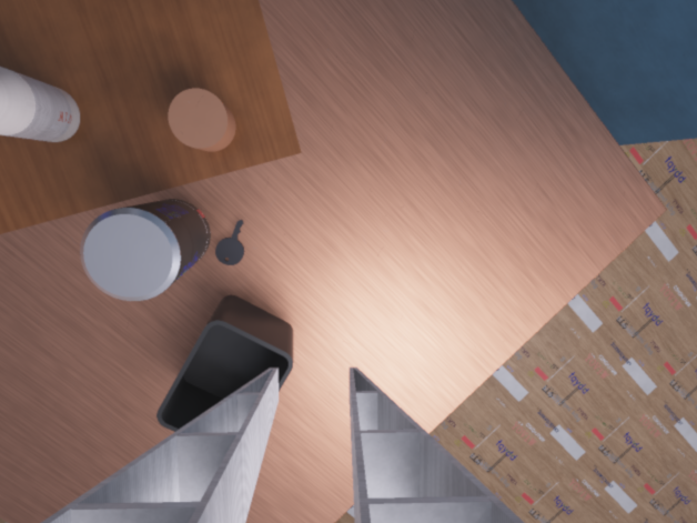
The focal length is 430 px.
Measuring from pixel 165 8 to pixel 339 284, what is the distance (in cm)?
29.5

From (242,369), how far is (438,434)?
93.2 centimetres

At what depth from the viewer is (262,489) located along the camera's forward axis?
0.480 meters

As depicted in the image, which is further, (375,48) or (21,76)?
(375,48)

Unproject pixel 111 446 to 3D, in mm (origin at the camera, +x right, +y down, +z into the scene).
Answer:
(-246, 192, 449)

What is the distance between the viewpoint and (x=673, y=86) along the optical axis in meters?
0.514

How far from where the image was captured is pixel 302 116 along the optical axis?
0.409 metres

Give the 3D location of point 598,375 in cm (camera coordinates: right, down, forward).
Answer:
(71.9, 32.8, 124.5)

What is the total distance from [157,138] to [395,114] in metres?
0.224

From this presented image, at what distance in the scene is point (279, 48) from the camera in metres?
0.395

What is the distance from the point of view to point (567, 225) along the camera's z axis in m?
0.463

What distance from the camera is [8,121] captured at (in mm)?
304

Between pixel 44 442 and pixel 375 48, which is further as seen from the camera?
pixel 44 442

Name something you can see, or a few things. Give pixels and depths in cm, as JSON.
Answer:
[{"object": "key", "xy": [231, 248], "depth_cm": 42.1}, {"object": "bottle", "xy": [31, 108], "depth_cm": 31.6}, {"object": "can", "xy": [143, 248], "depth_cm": 29.7}, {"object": "bin", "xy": [228, 360], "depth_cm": 44.3}, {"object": "cylinder", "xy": [201, 120], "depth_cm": 35.2}]

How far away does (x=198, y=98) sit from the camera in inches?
13.74

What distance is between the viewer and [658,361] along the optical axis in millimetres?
1260

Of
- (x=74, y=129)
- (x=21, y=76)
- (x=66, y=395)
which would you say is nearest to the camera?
(x=21, y=76)

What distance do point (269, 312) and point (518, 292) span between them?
0.269 metres
